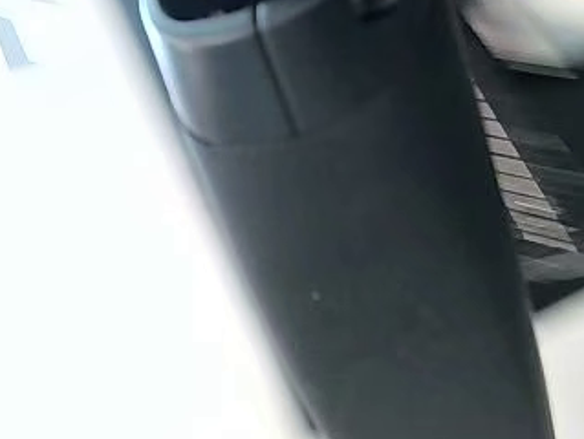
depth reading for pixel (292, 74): 0.05 m.
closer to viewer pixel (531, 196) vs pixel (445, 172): Pixel (445, 172).
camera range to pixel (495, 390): 0.07 m.
